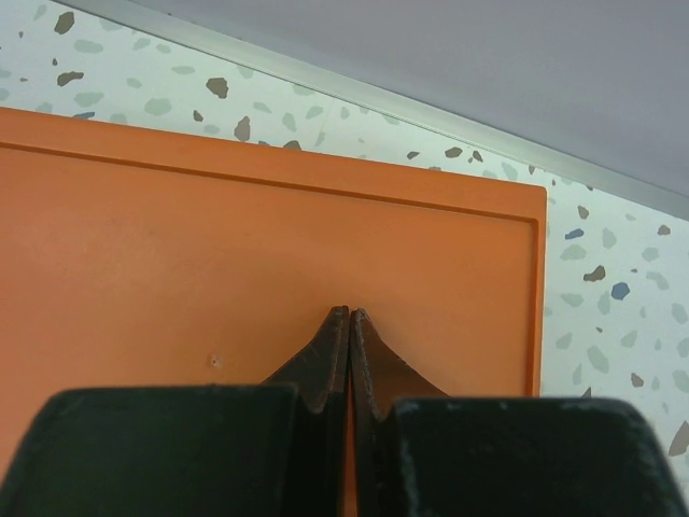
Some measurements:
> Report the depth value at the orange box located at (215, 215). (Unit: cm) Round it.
The orange box located at (215, 215) sits about 15 cm away.
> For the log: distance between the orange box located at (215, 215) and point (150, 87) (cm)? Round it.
23 cm
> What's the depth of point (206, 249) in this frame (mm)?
Roughly 152 mm from the viewpoint.
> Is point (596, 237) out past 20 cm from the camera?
Yep
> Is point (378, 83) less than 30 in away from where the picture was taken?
Yep
